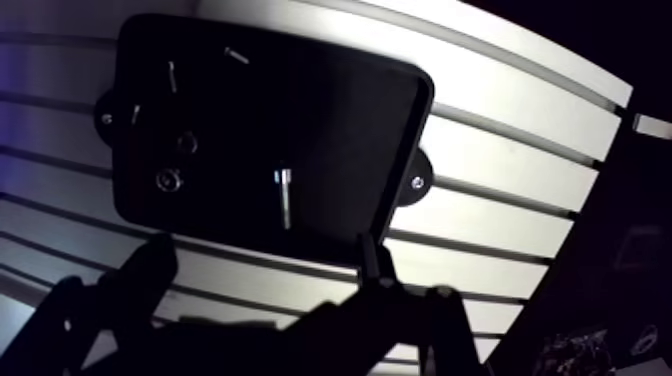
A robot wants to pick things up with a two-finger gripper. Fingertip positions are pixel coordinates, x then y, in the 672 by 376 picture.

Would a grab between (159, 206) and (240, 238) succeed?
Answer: No

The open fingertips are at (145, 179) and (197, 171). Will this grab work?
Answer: Yes

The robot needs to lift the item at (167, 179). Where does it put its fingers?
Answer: [[150, 158], [193, 194]]

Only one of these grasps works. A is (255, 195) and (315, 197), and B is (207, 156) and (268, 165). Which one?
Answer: A

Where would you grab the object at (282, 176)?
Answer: [[265, 194], [305, 196]]

